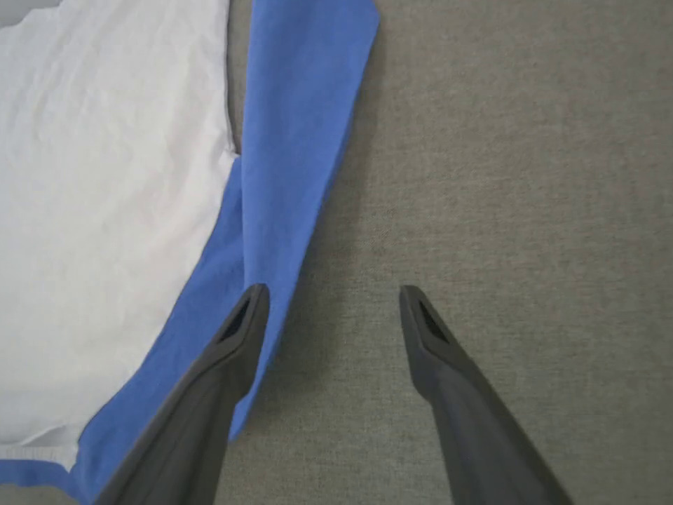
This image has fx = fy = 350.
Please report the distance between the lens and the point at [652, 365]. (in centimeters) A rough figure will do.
around 13 cm
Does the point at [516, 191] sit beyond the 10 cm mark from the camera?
yes
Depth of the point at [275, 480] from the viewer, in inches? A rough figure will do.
around 6 in
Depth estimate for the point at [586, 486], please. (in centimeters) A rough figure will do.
around 13 cm
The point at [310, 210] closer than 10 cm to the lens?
no
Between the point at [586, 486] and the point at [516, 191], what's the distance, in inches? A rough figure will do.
around 5 in
